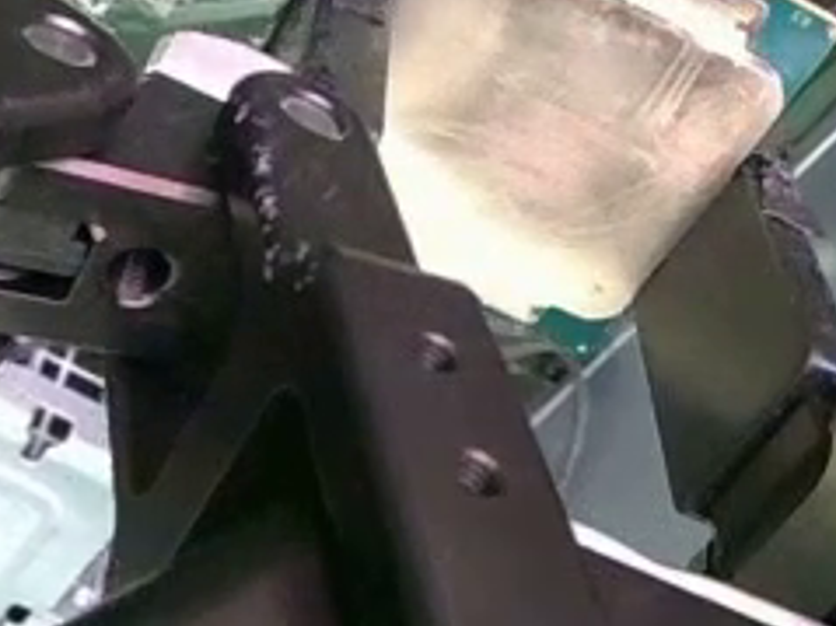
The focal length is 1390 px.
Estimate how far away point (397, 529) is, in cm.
7.2
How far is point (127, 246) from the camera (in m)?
0.103
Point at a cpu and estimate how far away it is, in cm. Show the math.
Location: (578, 99)
Edges: (385, 10), (717, 191)
Size in pixels = sqrt((717 - 385)^2 + (191 - 10)^2) = 378 px
True size ≈ 4.1 cm
Depth = focal length * true size / size in pixels = 1390 * 4.1 / 378 = 15.1 cm
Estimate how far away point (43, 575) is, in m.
0.298
